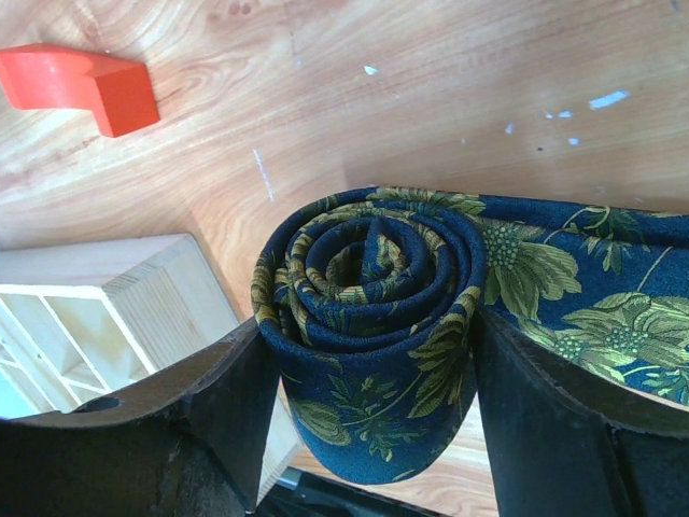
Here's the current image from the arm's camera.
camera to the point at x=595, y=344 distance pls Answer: 13.2 cm
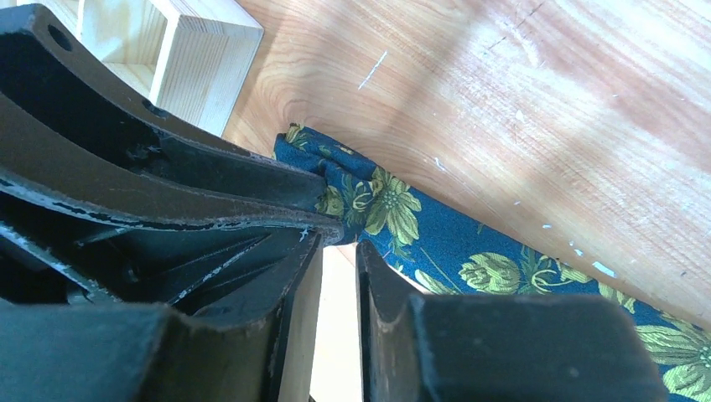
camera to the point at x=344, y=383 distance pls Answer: 24.3 cm
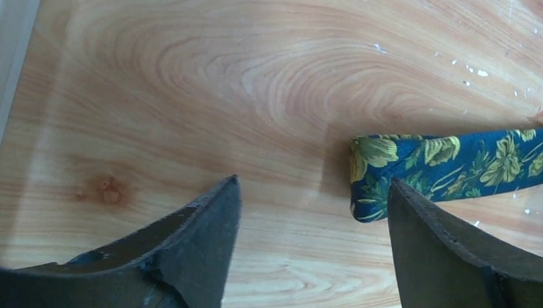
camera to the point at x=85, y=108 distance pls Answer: 12.8 cm
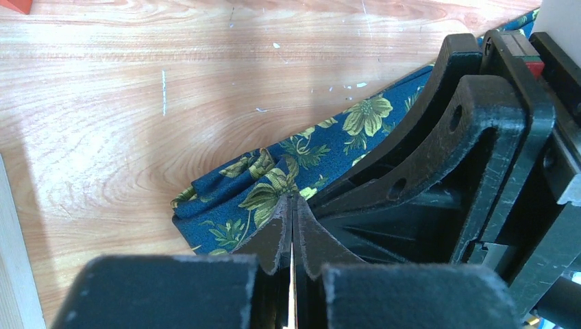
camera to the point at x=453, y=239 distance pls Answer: 10.1 cm
